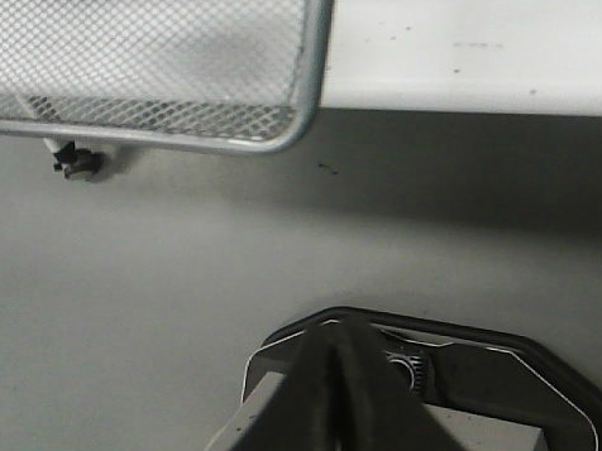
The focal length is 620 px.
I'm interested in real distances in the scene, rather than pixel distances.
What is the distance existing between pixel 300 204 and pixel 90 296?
21.41 inches

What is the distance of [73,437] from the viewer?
1.419 meters

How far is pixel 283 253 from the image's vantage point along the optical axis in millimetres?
1204

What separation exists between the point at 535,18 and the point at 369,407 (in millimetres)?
218

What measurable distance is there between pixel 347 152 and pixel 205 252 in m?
0.365

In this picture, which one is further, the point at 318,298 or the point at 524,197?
the point at 318,298

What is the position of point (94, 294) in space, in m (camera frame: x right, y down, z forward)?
(-0.452, 0.151, 1.403)

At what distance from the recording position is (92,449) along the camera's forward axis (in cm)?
139.7

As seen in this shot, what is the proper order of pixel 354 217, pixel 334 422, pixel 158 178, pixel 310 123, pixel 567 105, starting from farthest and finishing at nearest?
pixel 158 178 → pixel 354 217 → pixel 567 105 → pixel 310 123 → pixel 334 422

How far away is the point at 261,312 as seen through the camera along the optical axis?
4.020ft

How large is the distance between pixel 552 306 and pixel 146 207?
2.731 feet

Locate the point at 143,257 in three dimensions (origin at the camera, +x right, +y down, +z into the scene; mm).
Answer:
(-334, 66, 1349)

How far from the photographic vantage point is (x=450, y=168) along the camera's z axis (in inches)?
41.27

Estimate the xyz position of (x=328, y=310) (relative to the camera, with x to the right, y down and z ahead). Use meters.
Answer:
(0.050, 0.155, 1.146)

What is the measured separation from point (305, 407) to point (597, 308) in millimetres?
971

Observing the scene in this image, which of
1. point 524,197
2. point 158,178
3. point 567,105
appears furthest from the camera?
point 158,178

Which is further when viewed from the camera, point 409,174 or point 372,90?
point 409,174

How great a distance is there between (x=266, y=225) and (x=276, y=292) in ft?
0.430

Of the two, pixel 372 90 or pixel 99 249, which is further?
pixel 99 249

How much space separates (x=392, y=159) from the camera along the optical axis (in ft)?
3.610

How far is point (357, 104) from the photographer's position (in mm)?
285

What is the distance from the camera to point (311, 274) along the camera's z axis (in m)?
1.177

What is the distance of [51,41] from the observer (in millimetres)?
362
